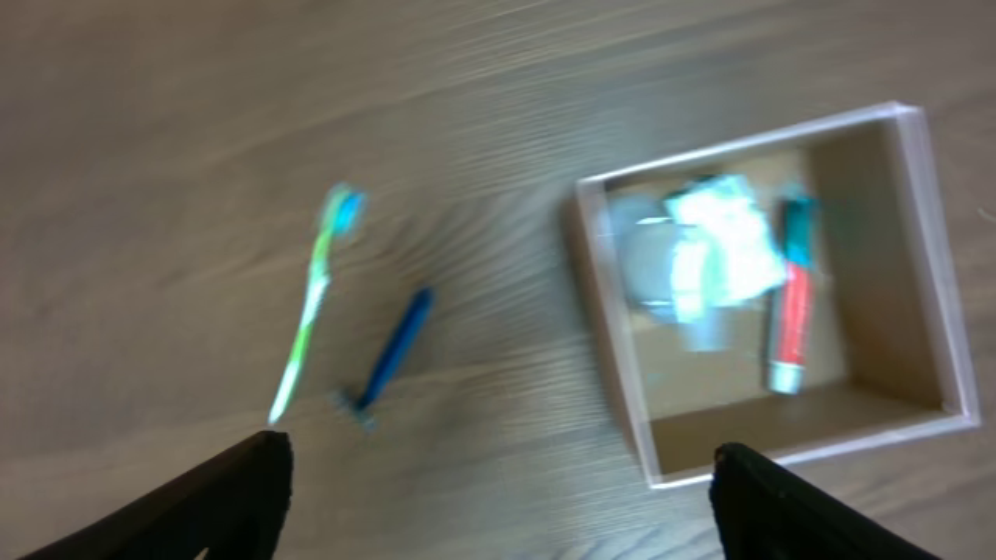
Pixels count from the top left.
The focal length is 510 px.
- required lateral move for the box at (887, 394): Right
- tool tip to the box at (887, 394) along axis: 0.202 m
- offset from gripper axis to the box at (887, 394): Right: 0.264 m / down: 0.146 m
